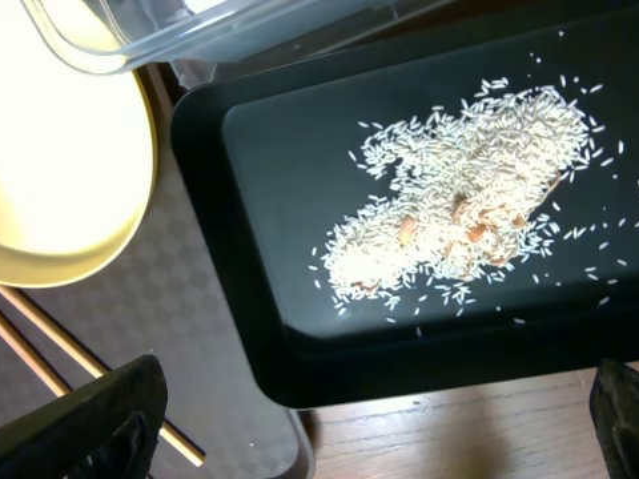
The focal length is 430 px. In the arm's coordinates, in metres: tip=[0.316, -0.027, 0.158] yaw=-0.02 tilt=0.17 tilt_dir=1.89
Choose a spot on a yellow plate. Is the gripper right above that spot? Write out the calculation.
Yellow plate: at (52, 135)
Going straight down, the gripper lands at: (390, 222)
Error right in the image ~ -0.202 m
Error up in the image ~ 0.049 m
Image right, in the arm's axes = (cos(yaw), sin(yaw)) = (cos(-0.02), sin(-0.02)) = (1.000, -0.020)
Image up, in the arm's axes = (-sin(yaw), cos(yaw)) = (0.020, 1.000)
Move = error right * image right + error up * image up = -0.202 * (1.000, -0.020) + 0.049 * (0.020, 1.000) = (-0.201, 0.053) m
Goal = tip + move = (0.316, -0.027) + (-0.201, 0.053) = (0.115, 0.026) m
Length of the move = sqrt((-0.201)**2 + 0.053**2) = 0.208 m
Lined up (within 0.02 m)? 0.208 >= 0.02, so no
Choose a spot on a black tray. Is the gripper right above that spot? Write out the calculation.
Black tray: at (265, 128)
Going straight down, the gripper lands at: (390, 222)
Error right in the image ~ -0.071 m
Error up in the image ~ 0.054 m
Image right, in the arm's axes = (cos(yaw), sin(yaw)) = (cos(-0.02), sin(-0.02)) = (1.000, -0.020)
Image up, in the arm's axes = (-sin(yaw), cos(yaw)) = (0.020, 1.000)
Move = error right * image right + error up * image up = -0.071 * (1.000, -0.020) + 0.054 * (0.020, 1.000) = (-0.070, 0.055) m
Goal = tip + move = (0.316, -0.027) + (-0.070, 0.055) = (0.246, 0.028) m
Length of the move = sqrt((-0.070)**2 + 0.055**2) = 0.089 m
Lined up (within 0.02 m)? 0.089 >= 0.02, so no
